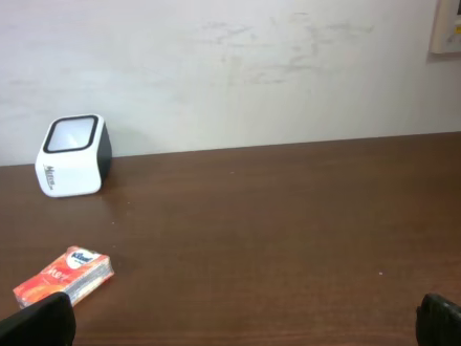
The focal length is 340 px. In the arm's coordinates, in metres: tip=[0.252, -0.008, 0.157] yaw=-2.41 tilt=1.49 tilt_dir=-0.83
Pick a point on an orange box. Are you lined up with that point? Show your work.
Orange box: pixel (74, 274)
Spot straight below the gripper: below the image
Gap right in the image ≈ -0.174 m
Gap up in the image ≈ 0.175 m
Image right, in the arm's axes = (cos(yaw), sin(yaw)) = (cos(-2.41), sin(-2.41)) = (-0.744, -0.668)
Image up, in the arm's axes = (-sin(yaw), cos(yaw)) = (0.668, -0.744)
Move = gap right · image right + gap up · image up = -0.174 · (-0.744, -0.668) + 0.175 · (0.668, -0.744) = (0.246, -0.014) m
New position = tip + move = (0.252, -0.008) + (0.246, -0.014) = (0.498, -0.022) m
Distance to move = √(0.246² + (-0.014)²) = 0.246 m
Lined up (within 0.02 m)? 0.246 ≥ 0.02, so no
